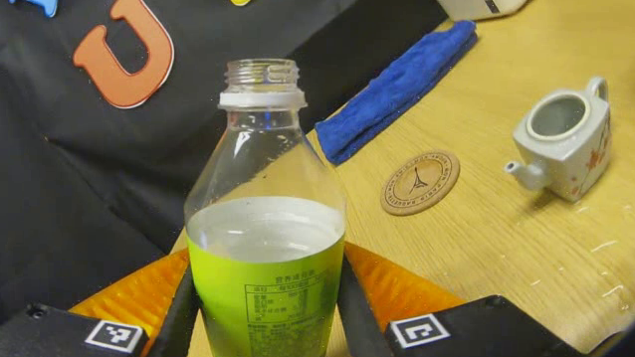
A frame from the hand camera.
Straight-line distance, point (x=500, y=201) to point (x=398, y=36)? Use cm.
51.1 centimeters
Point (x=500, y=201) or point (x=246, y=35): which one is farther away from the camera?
Point (x=246, y=35)
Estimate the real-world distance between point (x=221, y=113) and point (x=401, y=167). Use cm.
45.5 centimeters
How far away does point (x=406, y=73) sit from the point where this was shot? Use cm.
48.9 centimeters
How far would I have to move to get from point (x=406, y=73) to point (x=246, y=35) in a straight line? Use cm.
33.5 centimeters
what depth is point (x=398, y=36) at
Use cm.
59.0 centimeters
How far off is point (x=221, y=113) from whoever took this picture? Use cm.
65.9 centimeters
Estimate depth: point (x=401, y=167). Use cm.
35.6 centimeters
